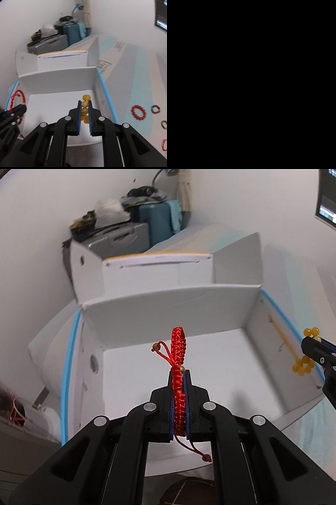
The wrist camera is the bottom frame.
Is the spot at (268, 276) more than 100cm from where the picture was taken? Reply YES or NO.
NO.
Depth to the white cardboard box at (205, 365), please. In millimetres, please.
293mm.
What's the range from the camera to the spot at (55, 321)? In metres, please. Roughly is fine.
0.43m.
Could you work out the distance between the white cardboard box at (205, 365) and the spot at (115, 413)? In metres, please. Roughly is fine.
0.19m.
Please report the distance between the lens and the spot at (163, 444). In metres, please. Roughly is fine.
0.20m.
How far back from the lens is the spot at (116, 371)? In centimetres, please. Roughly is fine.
29cm.
